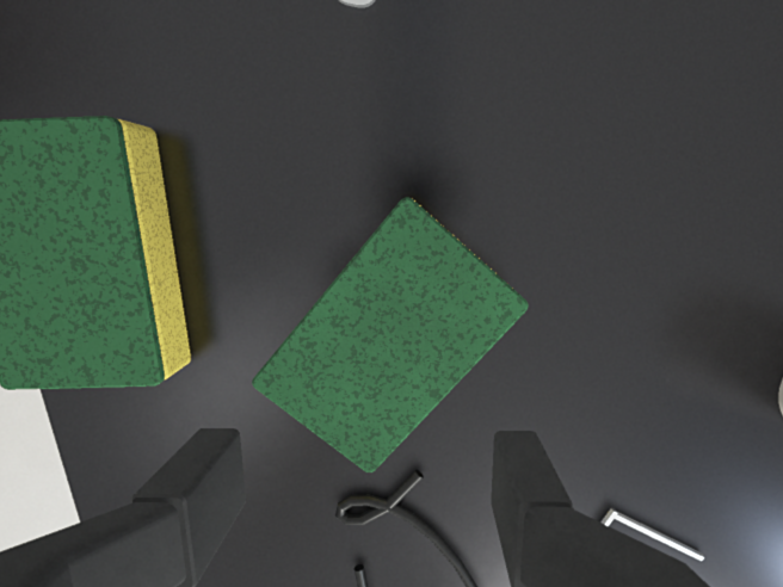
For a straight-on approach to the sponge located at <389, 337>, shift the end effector 0 millimeters to the right and 10 millimeters up.
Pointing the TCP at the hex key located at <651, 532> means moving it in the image down.
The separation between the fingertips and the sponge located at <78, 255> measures 163 millimeters.
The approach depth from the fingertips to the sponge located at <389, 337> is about 85 millimeters.
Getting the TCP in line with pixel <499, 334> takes 46 millimeters to the right and 11 millimeters up.
